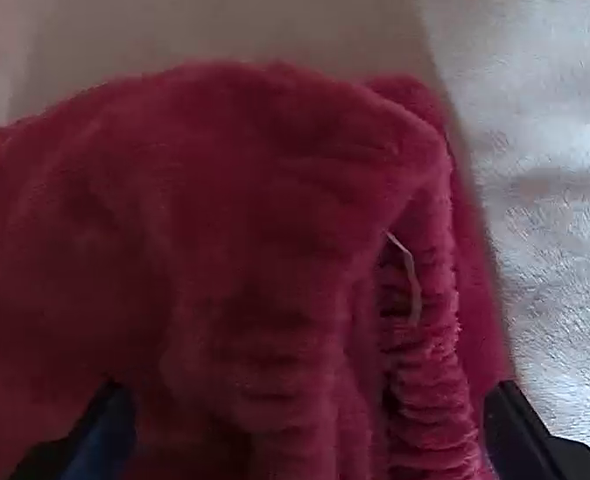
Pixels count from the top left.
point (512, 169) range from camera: 6 inches.
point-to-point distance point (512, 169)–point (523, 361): 2 inches.
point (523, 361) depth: 5 inches.
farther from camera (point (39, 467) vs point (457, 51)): Point (457, 51).
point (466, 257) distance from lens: 6 inches.
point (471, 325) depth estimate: 5 inches.
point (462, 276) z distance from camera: 6 inches.
